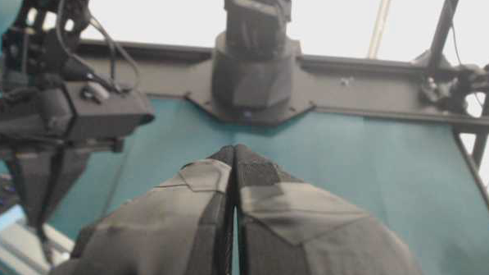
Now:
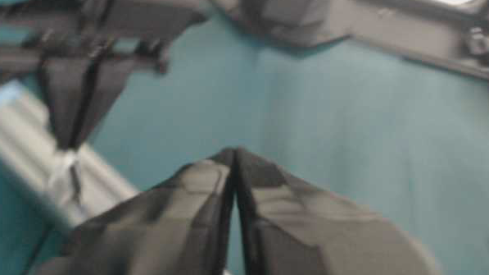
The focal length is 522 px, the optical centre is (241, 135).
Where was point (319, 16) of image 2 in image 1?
[284, 94]
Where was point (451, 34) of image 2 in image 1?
[409, 88]
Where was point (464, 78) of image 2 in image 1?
[426, 125]
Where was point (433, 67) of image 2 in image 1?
[396, 120]
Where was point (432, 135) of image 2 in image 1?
[404, 181]
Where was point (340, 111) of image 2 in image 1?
[315, 174]
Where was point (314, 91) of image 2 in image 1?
[290, 161]
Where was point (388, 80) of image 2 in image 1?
[356, 139]
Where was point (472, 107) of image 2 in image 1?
[437, 150]
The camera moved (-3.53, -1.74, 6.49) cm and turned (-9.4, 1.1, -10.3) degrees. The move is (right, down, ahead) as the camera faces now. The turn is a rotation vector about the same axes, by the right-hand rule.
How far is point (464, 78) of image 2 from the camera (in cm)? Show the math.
Match in image 1: (426, 125)
Lens distortion: small
With the camera's turn undone = (426, 125) rotated by (9.4, -1.1, 10.3) degrees = (423, 72)
Shift in x = 423 - 464 = -41 px
Pixels from centre = 423 - 241 = 182 px
Depth = (focal length × move right - pixels from centre × move ahead) / shift = (522 × (-3.53) - 182 × 6.49) / (-41) = (-1842.66 - 1181.18) / (-41) = -3023.84 / (-41) = 73.8 cm
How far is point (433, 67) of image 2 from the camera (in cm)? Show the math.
Match in image 1: (396, 120)
Lens distortion: small
With the camera's turn undone = (396, 120) rotated by (9.4, -1.1, 10.3) degrees = (395, 61)
Shift in x = 395 - 433 = -38 px
Pixels from centre = 395 - 241 = 154 px
Depth = (focal length × move right - pixels from centre × move ahead) / shift = (522 × (-3.53) - 154 × 6.49) / (-38) = (-1842.66 - 999.46) / (-38) = -2842.12 / (-38) = 74.8 cm
